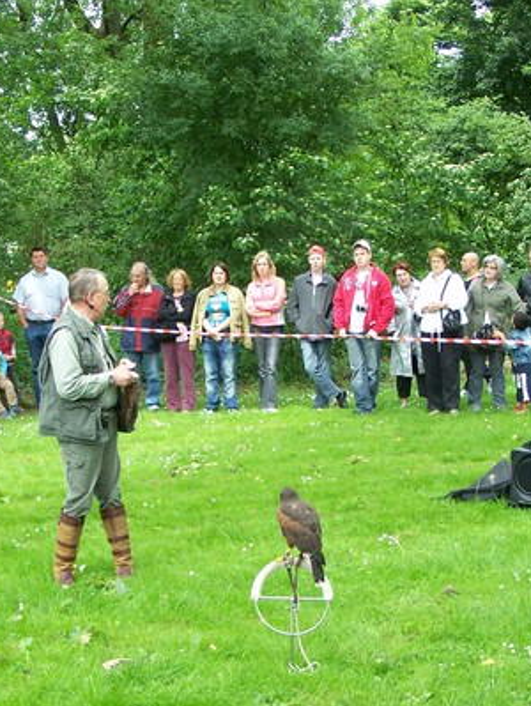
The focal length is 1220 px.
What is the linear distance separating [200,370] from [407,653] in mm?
14488

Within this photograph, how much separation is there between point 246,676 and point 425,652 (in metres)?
1.00

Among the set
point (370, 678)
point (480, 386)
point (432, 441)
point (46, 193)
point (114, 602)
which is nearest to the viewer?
point (370, 678)

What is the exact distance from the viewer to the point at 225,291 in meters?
16.1

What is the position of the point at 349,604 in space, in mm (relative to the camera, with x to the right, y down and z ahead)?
(502, 1497, 7211)

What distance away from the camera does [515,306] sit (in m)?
14.7

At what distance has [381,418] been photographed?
14256 millimetres

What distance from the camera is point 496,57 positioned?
3101cm

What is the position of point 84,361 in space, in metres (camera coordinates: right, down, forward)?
(-1.13, 0.05, 7.56)

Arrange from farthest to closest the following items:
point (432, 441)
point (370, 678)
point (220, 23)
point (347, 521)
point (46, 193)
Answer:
point (46, 193)
point (220, 23)
point (432, 441)
point (347, 521)
point (370, 678)

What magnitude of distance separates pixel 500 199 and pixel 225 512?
57.4 feet

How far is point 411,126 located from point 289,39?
699 cm

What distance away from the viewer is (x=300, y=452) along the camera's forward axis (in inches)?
478

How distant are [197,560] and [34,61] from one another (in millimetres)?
16590

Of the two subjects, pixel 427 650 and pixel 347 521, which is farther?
pixel 347 521

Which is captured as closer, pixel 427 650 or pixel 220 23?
pixel 427 650

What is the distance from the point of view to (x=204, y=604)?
7283 mm

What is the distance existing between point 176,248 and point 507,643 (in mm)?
15993

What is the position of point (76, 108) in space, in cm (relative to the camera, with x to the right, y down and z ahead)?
(-370, -478, 2398)

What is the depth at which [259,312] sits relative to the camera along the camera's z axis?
1593cm

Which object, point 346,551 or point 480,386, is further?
point 480,386

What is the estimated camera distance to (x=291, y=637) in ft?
21.2

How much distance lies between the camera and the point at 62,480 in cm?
1120
